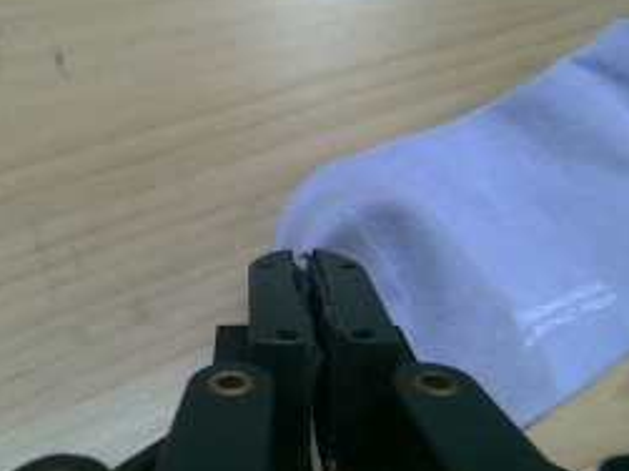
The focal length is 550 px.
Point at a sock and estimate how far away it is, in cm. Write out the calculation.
Position in the image: (580, 201)
Edge pixels: (499, 97), (626, 353)
Size in the image = √((626 - 499)² + (353 - 97)²) = 286 px
Actual size ≈ 8.7 cm
Depth = focal length × actual size / size in the image = 550 × 8.7 / 286 = 16.7 cm
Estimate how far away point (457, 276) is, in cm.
13.9
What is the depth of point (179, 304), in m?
0.15
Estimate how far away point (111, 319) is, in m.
0.15
